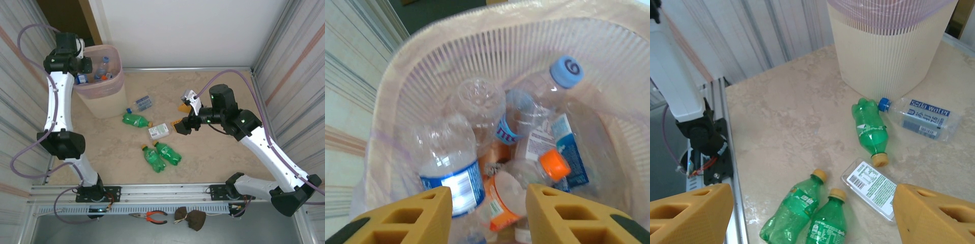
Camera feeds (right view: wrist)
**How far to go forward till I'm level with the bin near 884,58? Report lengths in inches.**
13.7 inches

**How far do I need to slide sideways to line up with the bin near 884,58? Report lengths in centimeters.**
Right 14.4 centimeters

